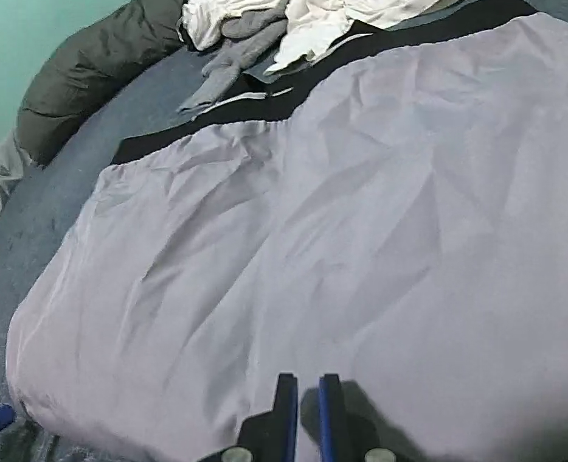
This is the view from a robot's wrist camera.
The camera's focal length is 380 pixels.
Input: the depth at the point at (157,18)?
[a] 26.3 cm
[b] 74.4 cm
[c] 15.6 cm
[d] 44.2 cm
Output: b
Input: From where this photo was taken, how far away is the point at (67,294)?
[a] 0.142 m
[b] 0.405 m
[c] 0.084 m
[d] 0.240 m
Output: d
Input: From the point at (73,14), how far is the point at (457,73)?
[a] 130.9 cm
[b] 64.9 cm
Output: a
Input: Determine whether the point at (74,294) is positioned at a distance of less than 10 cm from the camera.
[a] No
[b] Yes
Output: a
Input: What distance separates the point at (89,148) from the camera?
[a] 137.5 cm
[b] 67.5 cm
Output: b
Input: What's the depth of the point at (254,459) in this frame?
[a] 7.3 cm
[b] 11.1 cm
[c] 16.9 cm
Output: a
